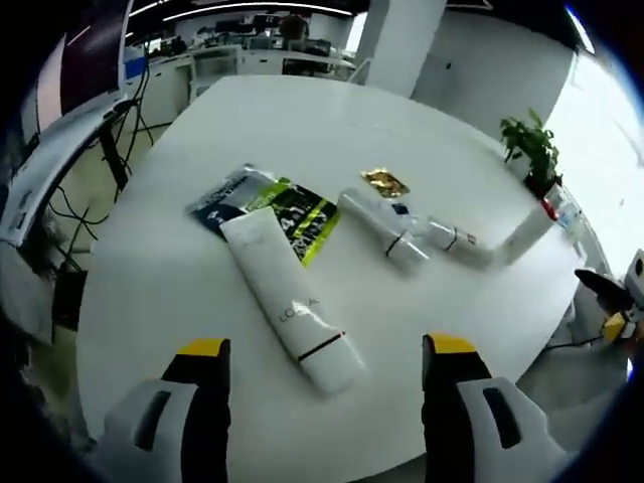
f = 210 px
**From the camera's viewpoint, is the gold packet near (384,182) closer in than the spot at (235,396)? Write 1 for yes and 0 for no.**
0

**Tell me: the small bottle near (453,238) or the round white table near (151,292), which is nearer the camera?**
The round white table, by the look of it.

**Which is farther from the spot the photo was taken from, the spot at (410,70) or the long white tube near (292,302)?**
The spot at (410,70).

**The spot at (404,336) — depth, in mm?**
The depth is 180 mm.

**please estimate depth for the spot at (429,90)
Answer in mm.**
Around 2525 mm.

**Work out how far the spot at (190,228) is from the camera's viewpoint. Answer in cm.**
20.2 cm.

